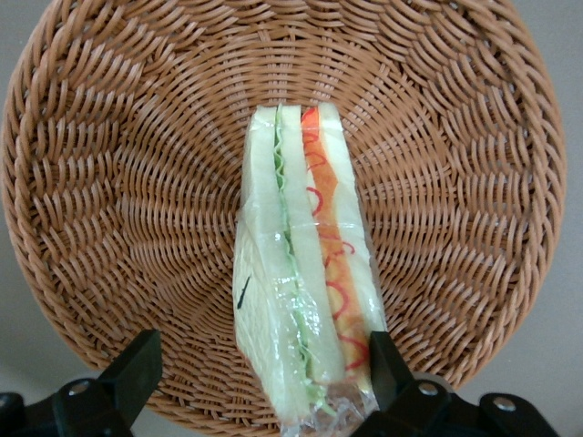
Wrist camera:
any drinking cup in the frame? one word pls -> No
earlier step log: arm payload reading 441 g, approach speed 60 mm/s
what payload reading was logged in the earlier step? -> The logged payload reading was 441 g.
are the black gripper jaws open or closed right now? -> The gripper jaws are open, with a wide gap between them.
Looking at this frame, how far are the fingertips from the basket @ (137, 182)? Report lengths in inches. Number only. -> 5.2
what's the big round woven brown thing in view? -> a wicker basket
